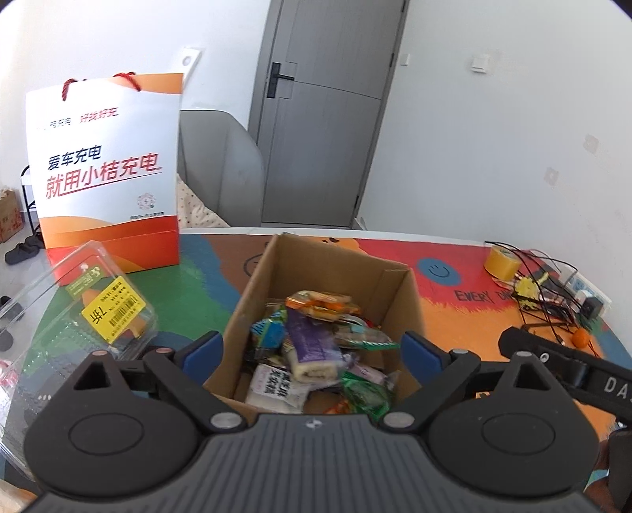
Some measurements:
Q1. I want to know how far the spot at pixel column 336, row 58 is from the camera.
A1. approx. 152.3 centimeters

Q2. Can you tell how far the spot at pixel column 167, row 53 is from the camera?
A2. approx. 124.2 centimeters

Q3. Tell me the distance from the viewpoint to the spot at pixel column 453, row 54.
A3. approx. 107.4 centimeters

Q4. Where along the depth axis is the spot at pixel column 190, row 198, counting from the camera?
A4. approx. 79.1 centimeters

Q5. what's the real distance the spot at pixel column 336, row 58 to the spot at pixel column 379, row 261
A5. approx. 177.4 centimeters

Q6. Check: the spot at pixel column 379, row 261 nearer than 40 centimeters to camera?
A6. yes

